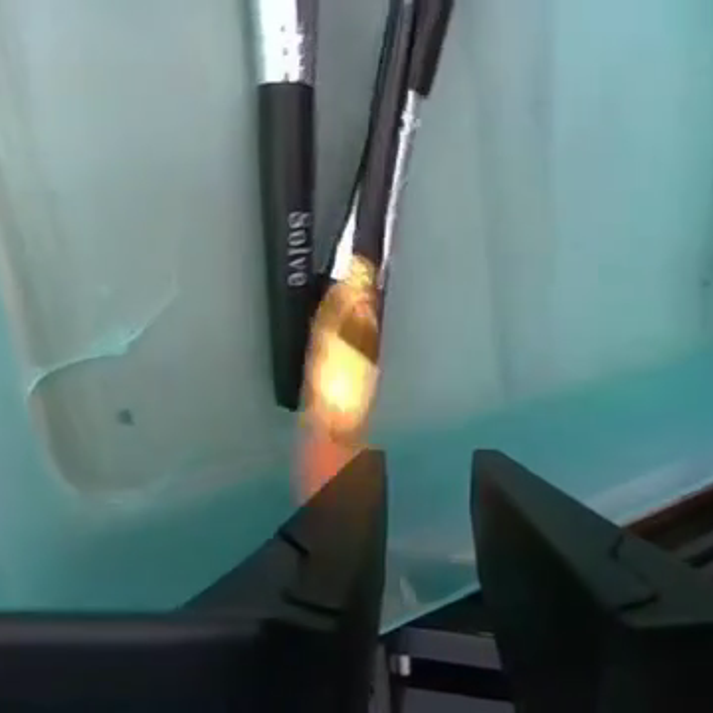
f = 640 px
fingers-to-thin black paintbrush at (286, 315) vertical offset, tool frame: 0.016 meters up
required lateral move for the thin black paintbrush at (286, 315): left
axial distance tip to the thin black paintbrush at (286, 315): 0.044 meters
